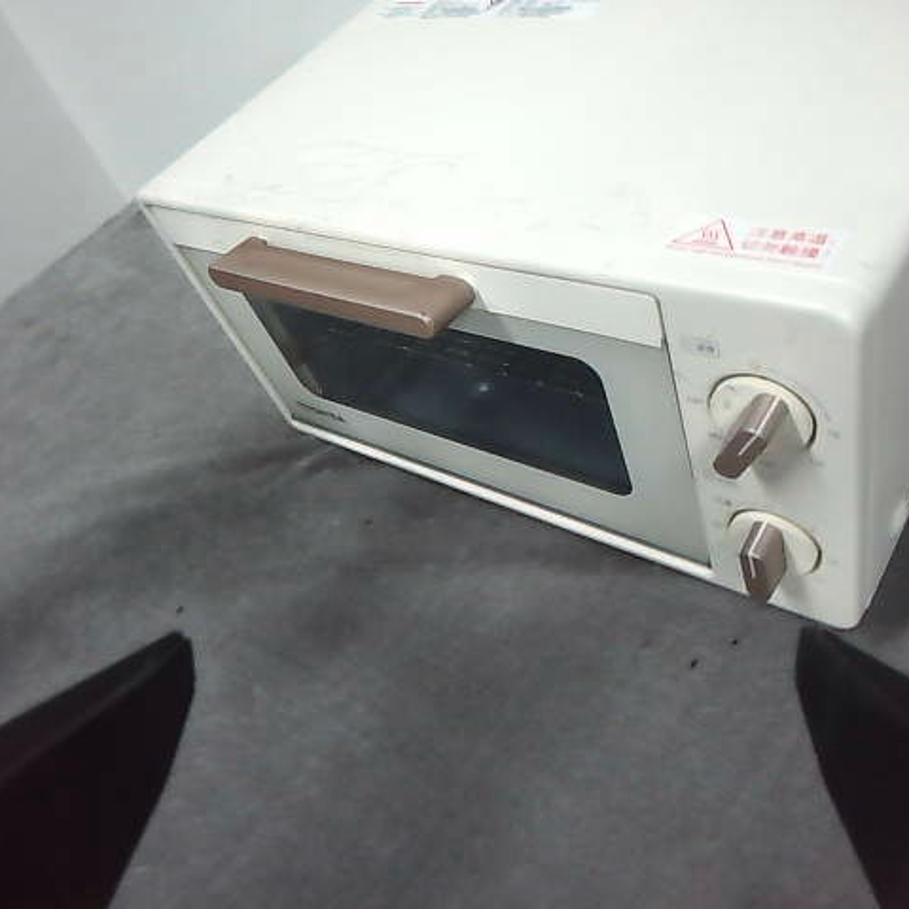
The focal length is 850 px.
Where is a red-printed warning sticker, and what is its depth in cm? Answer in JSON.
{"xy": [733, 237], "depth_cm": 27.2}
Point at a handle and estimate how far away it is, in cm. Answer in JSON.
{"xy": [409, 303], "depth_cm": 32.3}
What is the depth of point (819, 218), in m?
0.266
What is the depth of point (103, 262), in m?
0.855
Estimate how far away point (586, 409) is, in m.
0.408
